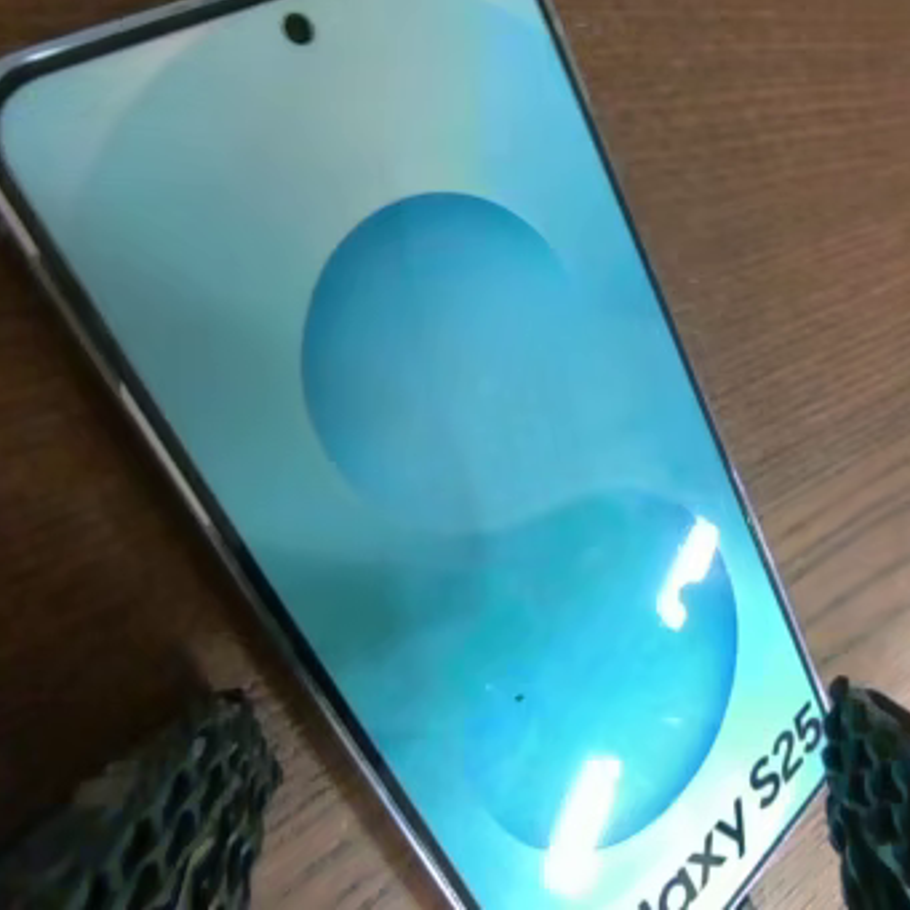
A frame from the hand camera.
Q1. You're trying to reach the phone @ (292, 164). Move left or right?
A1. Left

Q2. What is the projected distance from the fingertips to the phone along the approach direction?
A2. 2.7 cm

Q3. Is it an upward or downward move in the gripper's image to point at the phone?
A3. Up

